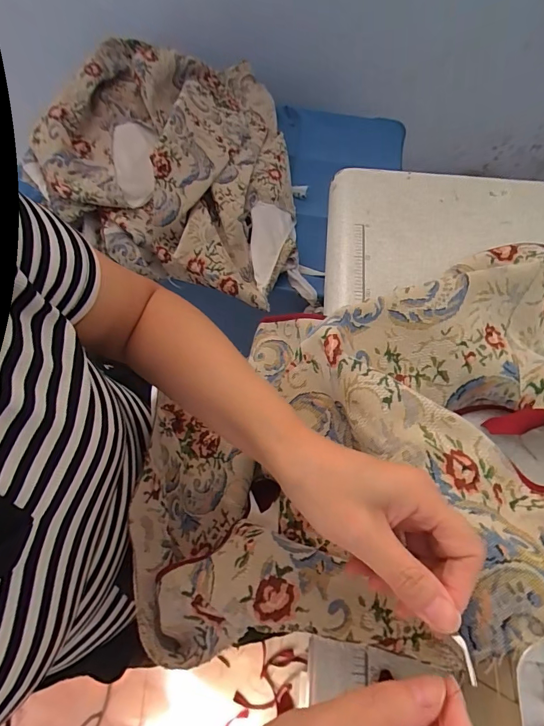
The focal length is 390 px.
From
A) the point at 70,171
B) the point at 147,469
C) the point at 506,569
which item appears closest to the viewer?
the point at 506,569

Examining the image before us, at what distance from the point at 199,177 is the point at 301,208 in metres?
0.236

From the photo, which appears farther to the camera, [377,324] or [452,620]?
[377,324]

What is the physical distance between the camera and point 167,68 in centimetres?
66.4

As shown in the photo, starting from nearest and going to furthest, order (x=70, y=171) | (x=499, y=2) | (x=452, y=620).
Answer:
(x=452, y=620) → (x=70, y=171) → (x=499, y=2)

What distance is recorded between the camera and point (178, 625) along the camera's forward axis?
0.341 m

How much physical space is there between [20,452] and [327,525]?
0.170 m

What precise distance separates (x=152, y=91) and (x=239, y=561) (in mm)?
697

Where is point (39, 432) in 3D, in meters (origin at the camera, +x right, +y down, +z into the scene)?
(-0.131, 0.039, 0.225)

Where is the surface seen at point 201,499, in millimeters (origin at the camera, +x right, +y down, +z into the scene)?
(-83, 160, 468)

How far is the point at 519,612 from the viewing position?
0.789 feet

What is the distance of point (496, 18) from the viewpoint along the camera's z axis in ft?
2.693

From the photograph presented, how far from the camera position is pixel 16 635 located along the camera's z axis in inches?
8.21

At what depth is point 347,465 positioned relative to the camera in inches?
8.73

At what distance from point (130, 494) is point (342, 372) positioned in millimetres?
215

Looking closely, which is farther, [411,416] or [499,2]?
[499,2]

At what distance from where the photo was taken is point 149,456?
0.373m

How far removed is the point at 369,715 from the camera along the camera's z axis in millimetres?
175

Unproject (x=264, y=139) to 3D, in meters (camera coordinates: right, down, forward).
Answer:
(-0.015, -0.421, 0.741)

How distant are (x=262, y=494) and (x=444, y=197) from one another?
0.447 m

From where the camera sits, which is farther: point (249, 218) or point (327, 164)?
point (327, 164)

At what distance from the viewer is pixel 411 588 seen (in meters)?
0.194

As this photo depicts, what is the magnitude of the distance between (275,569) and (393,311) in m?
0.260
